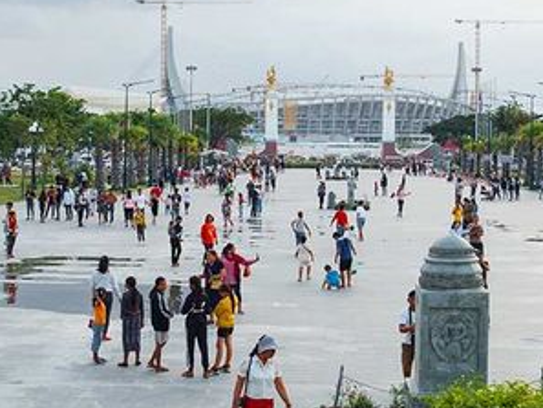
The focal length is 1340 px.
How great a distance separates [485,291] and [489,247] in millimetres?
26011

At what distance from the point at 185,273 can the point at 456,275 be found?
17927mm

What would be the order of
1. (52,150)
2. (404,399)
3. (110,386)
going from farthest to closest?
1. (52,150)
2. (110,386)
3. (404,399)

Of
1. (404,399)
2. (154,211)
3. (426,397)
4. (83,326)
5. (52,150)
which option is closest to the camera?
(426,397)

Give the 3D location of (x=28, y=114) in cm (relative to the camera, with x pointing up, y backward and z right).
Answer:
(531, -7920, -1440)

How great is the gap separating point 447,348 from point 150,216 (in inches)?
1567

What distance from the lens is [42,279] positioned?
90.0 feet

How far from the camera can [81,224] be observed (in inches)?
1784

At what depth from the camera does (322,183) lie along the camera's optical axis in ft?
197

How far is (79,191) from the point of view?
47.4m

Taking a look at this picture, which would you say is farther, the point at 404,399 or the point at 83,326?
the point at 83,326

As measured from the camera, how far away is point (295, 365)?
1700cm

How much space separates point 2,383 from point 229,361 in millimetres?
2735

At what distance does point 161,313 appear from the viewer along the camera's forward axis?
53.5 ft

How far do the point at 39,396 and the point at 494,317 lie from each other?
954 centimetres

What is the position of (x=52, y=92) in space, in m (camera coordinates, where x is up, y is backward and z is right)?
(6.67, -80.00, -13.12)

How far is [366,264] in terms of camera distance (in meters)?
31.9

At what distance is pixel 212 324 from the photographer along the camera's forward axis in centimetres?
1948

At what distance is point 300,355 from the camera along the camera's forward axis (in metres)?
17.8

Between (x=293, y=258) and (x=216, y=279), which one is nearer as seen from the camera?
(x=216, y=279)

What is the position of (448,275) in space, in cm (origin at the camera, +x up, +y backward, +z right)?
(-62, -1161, 154)

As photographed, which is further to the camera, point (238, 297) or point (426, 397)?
point (238, 297)

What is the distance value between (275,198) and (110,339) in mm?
50146
